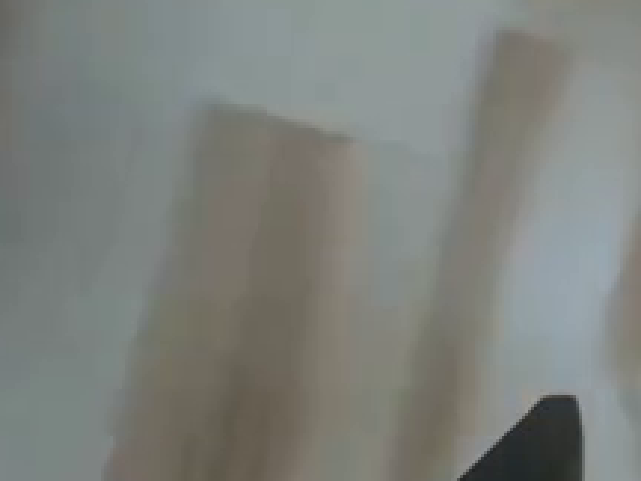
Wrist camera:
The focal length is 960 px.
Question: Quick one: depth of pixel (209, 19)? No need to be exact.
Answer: 7 in

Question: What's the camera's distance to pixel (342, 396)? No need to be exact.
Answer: 6 in

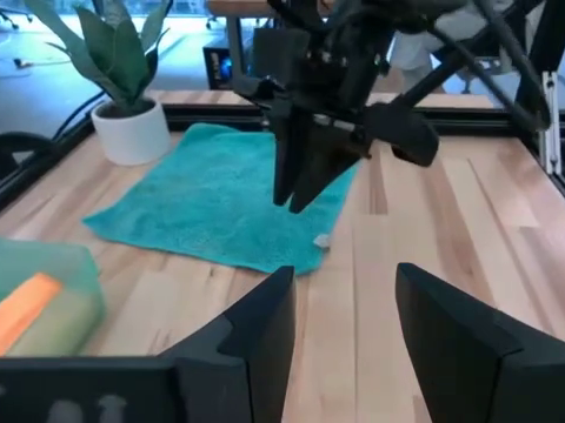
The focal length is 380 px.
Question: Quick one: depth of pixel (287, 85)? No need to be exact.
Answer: 11 in

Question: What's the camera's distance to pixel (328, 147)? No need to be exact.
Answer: 12 in

